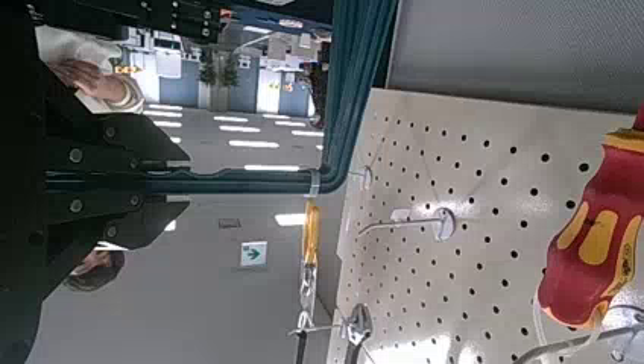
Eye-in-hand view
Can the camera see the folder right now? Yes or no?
No.
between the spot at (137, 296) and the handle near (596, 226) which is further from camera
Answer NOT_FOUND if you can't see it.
spot at (137, 296)
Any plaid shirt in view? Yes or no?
No.
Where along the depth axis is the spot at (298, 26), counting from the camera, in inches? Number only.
66.0
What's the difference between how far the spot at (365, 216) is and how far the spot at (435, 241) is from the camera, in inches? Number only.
5.6
